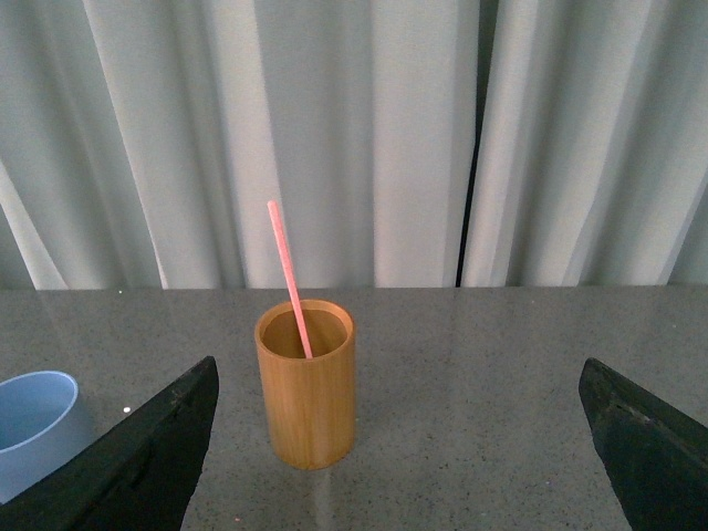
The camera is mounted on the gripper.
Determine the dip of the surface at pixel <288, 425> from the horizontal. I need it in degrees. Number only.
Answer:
89
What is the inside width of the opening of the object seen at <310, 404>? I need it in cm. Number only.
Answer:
7.5
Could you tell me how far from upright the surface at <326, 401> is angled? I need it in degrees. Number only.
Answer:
0
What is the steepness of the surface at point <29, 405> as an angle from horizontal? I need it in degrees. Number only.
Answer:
81
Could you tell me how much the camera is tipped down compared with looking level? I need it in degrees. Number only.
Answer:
29
